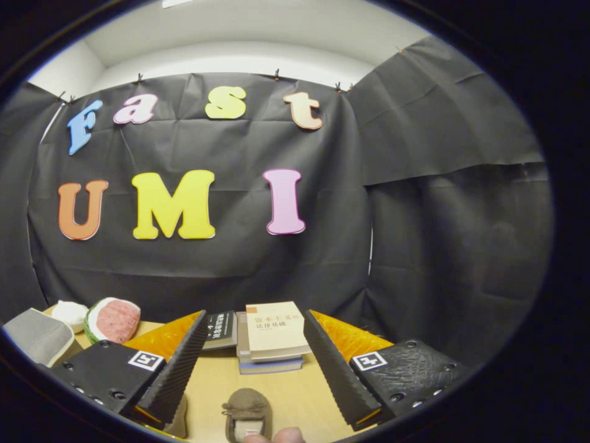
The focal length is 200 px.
Estimate the distance from the camera to the spot at (394, 299). In m, please.
0.717 metres
Is it the spot at (213, 335) or the spot at (301, 90) that's farther from the camera?
the spot at (301, 90)
Is the spot at (142, 339) nearer the camera than the spot at (280, 207), or is it the reverse?
the spot at (142, 339)
Tell me the distance from the viewpoint to the spot at (132, 108). In m, please.
0.559 metres
